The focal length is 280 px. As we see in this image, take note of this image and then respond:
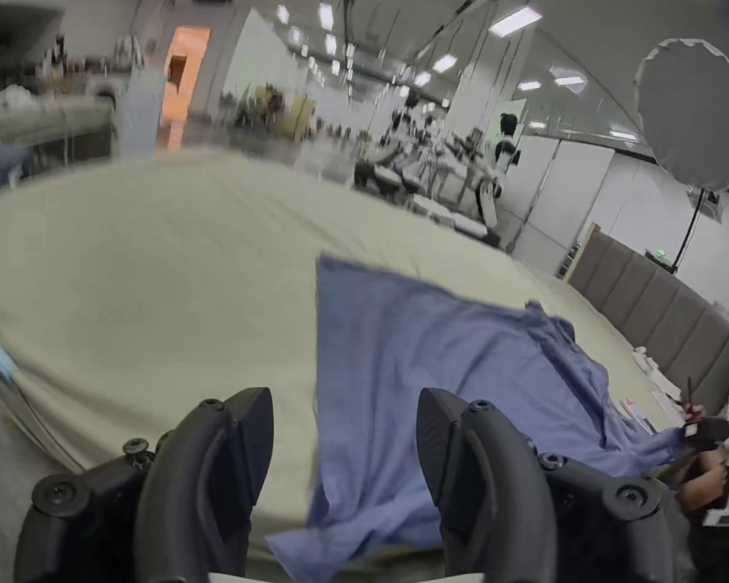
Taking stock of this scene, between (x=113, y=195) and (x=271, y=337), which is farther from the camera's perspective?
(x=113, y=195)

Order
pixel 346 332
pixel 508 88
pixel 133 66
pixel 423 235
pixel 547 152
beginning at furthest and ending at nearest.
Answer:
1. pixel 508 88
2. pixel 547 152
3. pixel 133 66
4. pixel 423 235
5. pixel 346 332

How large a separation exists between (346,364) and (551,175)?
393.2cm

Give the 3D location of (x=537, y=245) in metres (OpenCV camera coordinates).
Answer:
(2.138, -0.520, 3.059)

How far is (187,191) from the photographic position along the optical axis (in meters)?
0.516

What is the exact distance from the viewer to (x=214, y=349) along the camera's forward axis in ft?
0.793

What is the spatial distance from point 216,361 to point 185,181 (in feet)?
1.804

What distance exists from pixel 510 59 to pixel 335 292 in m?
7.334

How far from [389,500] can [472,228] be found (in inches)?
110.50

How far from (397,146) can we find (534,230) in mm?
2208

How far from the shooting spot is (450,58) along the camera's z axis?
5.433m

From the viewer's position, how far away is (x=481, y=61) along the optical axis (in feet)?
14.828

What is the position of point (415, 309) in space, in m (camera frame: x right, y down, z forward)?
(0.080, 0.029, 0.438)

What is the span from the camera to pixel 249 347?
264 millimetres

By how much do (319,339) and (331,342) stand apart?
0.046ft

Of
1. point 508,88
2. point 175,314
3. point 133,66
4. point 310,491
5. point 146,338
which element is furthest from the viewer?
point 508,88

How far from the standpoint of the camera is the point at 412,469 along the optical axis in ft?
0.681

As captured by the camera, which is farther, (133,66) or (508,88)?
(508,88)

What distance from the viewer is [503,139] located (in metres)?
2.281

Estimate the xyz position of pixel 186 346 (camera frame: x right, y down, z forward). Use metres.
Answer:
(-0.166, 0.055, 0.228)

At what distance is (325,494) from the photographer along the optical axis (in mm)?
164

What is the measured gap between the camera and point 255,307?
12.40 inches

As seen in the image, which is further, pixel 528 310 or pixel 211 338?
pixel 528 310
